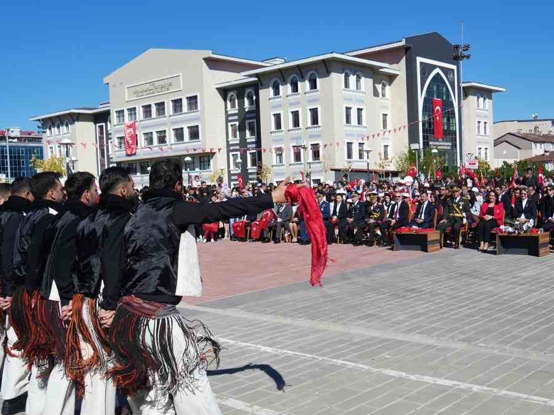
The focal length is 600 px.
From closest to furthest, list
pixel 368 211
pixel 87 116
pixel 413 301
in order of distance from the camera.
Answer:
1. pixel 413 301
2. pixel 368 211
3. pixel 87 116

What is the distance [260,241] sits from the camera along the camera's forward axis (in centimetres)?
2191

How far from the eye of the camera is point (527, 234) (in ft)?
47.2

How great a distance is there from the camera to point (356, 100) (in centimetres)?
5375

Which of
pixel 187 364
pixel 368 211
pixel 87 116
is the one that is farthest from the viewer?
pixel 87 116

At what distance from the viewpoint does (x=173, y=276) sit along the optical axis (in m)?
4.16

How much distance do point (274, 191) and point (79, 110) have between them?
252ft

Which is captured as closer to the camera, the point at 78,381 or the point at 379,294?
the point at 78,381

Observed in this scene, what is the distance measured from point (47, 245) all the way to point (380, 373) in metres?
3.39

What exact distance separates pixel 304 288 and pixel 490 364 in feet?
18.5

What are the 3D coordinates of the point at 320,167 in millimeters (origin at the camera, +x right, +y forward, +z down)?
(3854, 52387, -3481)

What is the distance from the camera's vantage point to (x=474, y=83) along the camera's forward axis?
66867 millimetres

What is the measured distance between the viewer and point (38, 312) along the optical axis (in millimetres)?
4908

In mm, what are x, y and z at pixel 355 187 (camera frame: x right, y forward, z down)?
(3086, 23431, -777)

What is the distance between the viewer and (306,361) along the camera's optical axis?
6.61 metres

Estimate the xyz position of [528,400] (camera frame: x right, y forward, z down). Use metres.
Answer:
(2.16, 5.06, 1.66)

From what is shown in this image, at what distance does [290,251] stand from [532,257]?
6963 mm

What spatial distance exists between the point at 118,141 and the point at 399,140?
32.4 m

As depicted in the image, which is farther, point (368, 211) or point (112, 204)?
point (368, 211)

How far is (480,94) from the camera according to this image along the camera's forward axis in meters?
69.5

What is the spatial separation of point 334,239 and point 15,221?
1547 centimetres

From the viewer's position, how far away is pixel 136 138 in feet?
220

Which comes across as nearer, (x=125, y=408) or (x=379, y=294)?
(x=125, y=408)
